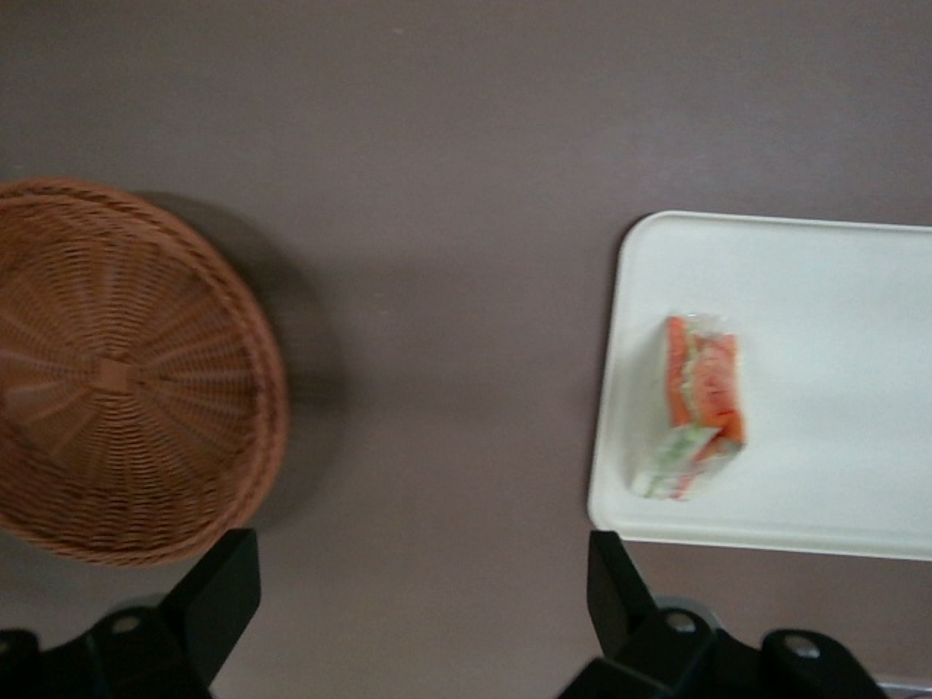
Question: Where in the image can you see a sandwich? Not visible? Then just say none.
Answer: (x=698, y=409)

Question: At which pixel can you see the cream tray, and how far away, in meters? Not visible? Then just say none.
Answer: (x=830, y=291), 0.417 metres

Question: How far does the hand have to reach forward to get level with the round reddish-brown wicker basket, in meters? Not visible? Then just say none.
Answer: About 0.282 metres

